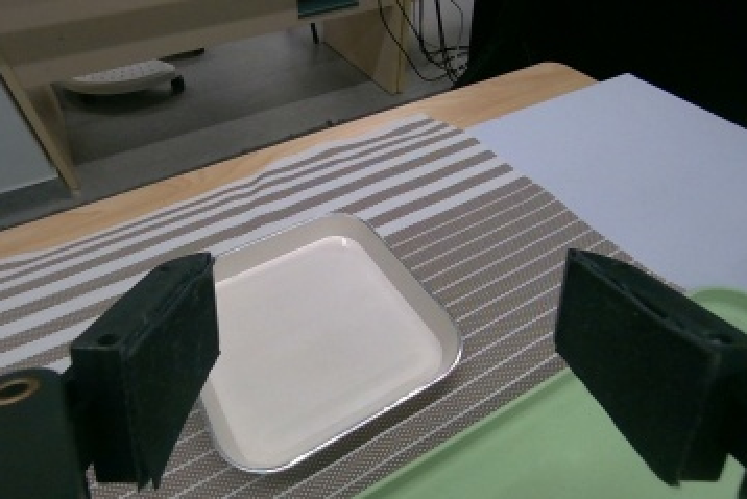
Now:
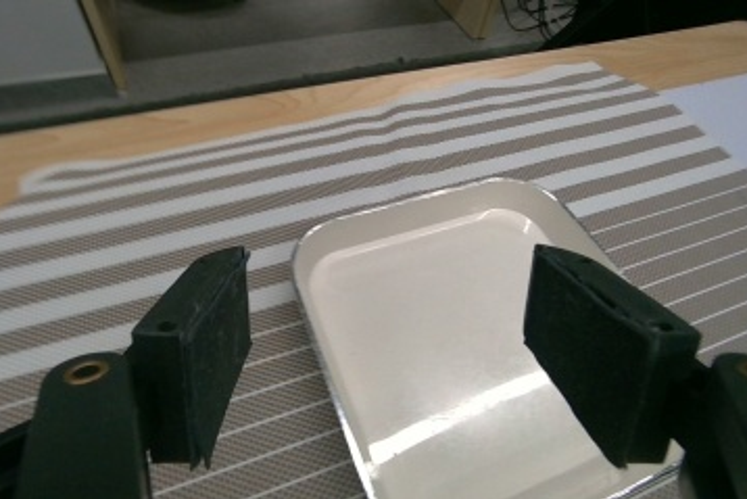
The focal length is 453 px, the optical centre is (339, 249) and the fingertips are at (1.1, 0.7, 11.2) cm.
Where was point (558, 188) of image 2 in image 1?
[378, 215]
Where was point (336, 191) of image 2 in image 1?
[208, 244]
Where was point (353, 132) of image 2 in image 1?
[227, 198]
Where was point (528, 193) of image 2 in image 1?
[350, 222]
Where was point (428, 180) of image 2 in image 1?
[279, 225]
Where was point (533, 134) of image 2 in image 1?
[363, 177]
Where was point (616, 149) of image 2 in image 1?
[426, 178]
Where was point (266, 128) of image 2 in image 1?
[163, 206]
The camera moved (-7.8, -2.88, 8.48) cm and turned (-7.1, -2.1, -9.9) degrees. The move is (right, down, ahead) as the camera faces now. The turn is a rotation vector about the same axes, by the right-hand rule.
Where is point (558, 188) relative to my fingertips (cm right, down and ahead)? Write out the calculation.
Same point in image 1: (378, 215)
Lens distortion: small
Corrected for the turn = (378, 215) rotated by (7.1, 2.1, 9.9) degrees = (406, 167)
Disparity in x = 406 - 558 = -152 px
Pixels from centre = 406 - 339 = 67 px
Depth = (focal length * move right - pixels from centre * move ahead) / disparity = (453 * (-7.8) - 67 * 8.48) / (-152) = (-3533.4 - 568.16) / (-152) = -4101.56 / (-152) = 27.0 cm
Right of the camera = (x - centre x) * depth / focal length = (558 - 339) * 27.0 / 453 = 13.1 cm
Down from the camera = (y - centre y) * depth / focal length = (188 - 249) * 27.0 / 453 = -3.6 cm
Offset = (right, down, depth) - fingertips = (13.1, -3.6, 27.0) - (1.1, 0.7, 11.2) = (12.0, -4.3, 15.8) cm
Would closing now pinch that exact spot? no
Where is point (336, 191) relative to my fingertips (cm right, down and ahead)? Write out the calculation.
Same point in image 1: (208, 244)
Lens distortion: small
Corrected for the turn = (208, 244) rotated by (7.1, 2.1, 9.9) degrees = (232, 167)
Disparity in x = 232 - 336 = -104 px
Pixels from centre = 232 - 339 = -107 px
Depth = (focal length * move right - pixels from centre * move ahead) / disparity = (453 * (-7.8) - (-107) * 8.48) / (-104) = (-3533.4 - (-907.36)) / (-104) = -2626.04 / (-104) = 25.3 cm
Right of the camera = (x - centre x) * depth / focal length = (336 - 339) * 25.3 / 453 = -0.2 cm
Down from the camera = (y - centre y) * depth / focal length = (191 - 249) * 25.3 / 453 = -3.2 cm
Offset = (right, down, depth) - fingertips = (-0.2, -3.2, 25.3) - (1.1, 0.7, 11.2) = (-1.3, -3.9, 14.1) cm
Would closing now pinch that exact spot? no
